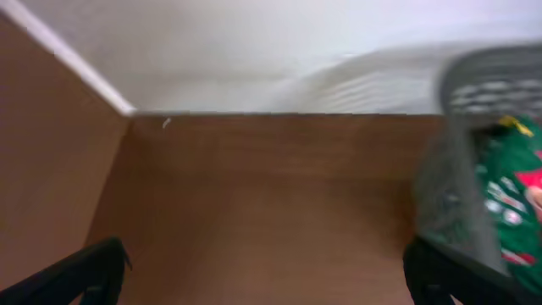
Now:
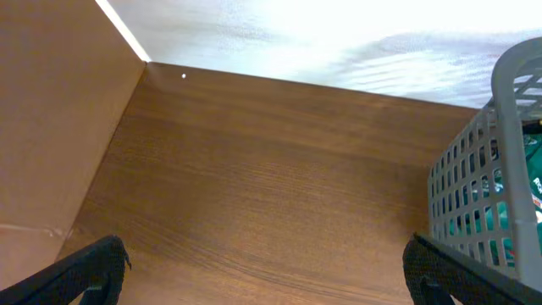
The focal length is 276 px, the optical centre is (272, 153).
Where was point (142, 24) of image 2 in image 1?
[123, 82]
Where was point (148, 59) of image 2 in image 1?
[133, 108]
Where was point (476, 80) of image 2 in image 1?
hidden
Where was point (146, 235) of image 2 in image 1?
[146, 283]
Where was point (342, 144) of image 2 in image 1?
[325, 167]
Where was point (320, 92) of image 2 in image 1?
[298, 120]
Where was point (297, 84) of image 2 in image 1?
[275, 115]
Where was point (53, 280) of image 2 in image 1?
on the gripper
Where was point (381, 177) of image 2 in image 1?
[366, 194]
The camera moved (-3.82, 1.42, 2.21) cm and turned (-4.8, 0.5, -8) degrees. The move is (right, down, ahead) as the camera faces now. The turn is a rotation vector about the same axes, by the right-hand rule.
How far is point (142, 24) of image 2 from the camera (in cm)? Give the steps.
Same point in image 1: (123, 82)
Lens distortion: small
Corrected for the turn = (123, 82) rotated by (4.8, -0.5, 8) degrees = (129, 35)
Shift in x = 129 − 142 = -13 px
Pixels from centre = 129 − 272 = -143 px
Depth = (focal length × move right − pixels from centre × move ahead) / shift = (276 × (-3.82) − (-143) × 2.21) / (-13) = (-1054.32 − (-316.03)) / (-13) = -738.29 / (-13) = 56.8 cm
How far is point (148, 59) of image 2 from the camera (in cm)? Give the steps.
Same point in image 1: (133, 108)
Lens distortion: small
Corrected for the turn = (133, 108) rotated by (4.8, -0.5, 8) degrees = (137, 64)
Shift in x = 137 − 148 = -11 px
Pixels from centre = 137 − 272 = -135 px
Depth = (focal length × move right − pixels from centre × move ahead) / shift = (276 × (-3.82) − (-135) × 2.21) / (-11) = (-1054.32 − (-298.35)) / (-11) = -755.97 / (-11) = 68.7 cm
